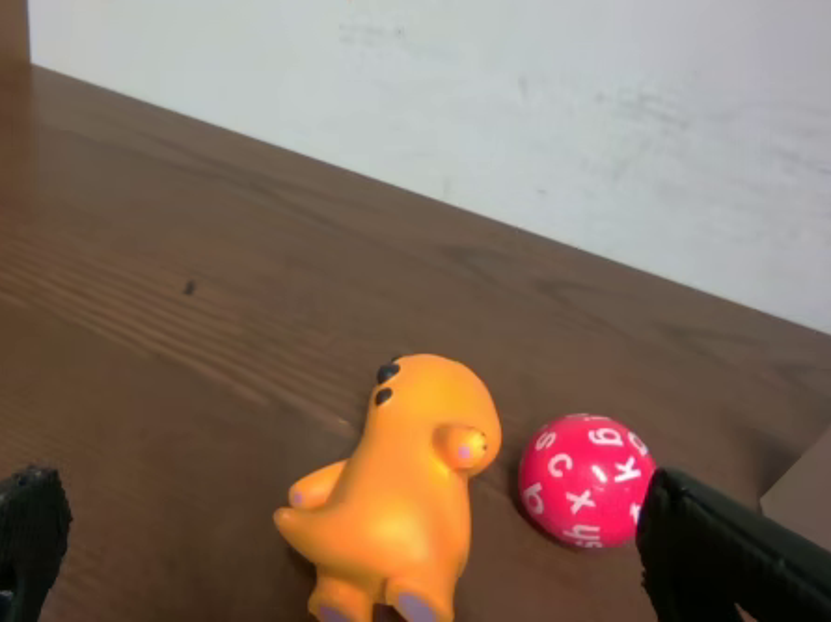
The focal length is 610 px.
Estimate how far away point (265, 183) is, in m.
0.565
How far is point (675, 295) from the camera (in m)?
0.561
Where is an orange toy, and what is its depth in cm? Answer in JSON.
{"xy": [379, 518], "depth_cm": 22.1}
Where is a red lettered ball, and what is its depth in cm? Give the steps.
Pixel: (585, 460)
Edge pixels: (565, 540), (602, 418)
Span in the image = sqrt((602 - 565)^2 + (540 - 418)^2) = 127 px
Physical span ≈ 6.2 cm
Depth = focal length * physical span / span in the image = 610 * 6.2 / 127 = 29.8 cm
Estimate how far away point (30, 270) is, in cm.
38.9
